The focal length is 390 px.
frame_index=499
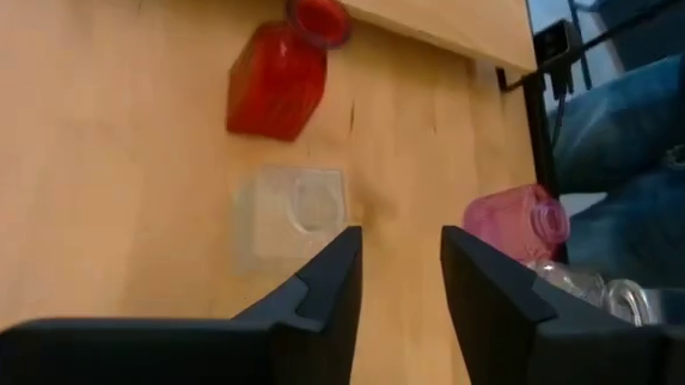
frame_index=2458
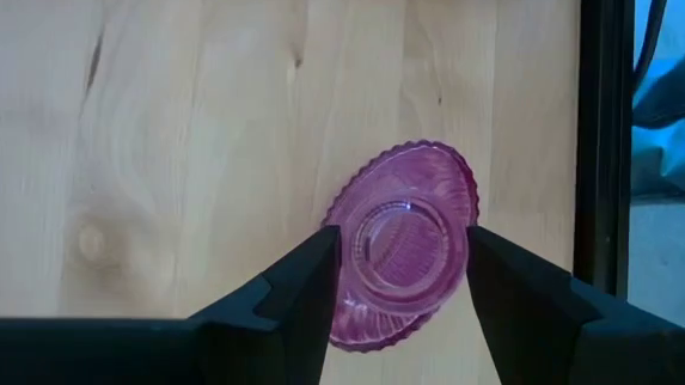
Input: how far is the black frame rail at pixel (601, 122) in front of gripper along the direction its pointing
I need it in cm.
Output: 9.5 cm
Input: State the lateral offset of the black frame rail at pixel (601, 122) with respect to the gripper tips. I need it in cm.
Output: Right by 10.9 cm
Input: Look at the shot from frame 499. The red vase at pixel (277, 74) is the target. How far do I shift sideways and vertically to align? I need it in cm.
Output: Left by 6.1 cm and up by 3.3 cm
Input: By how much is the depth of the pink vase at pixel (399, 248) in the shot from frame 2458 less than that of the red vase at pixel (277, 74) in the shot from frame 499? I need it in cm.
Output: 11.3 cm
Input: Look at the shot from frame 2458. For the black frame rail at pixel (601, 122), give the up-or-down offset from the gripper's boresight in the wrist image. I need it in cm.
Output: Up by 1.4 cm
